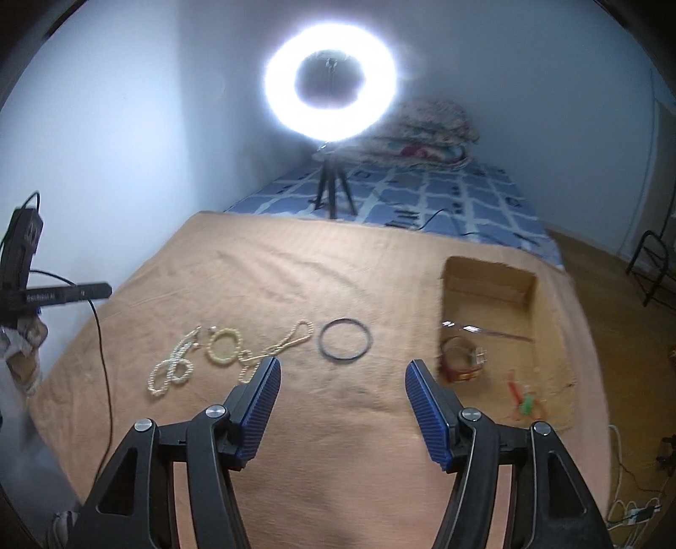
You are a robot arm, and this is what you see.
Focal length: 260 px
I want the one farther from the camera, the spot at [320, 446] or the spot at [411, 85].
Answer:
the spot at [411, 85]
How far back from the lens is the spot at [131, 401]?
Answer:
265 mm
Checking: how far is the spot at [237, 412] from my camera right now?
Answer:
75 mm
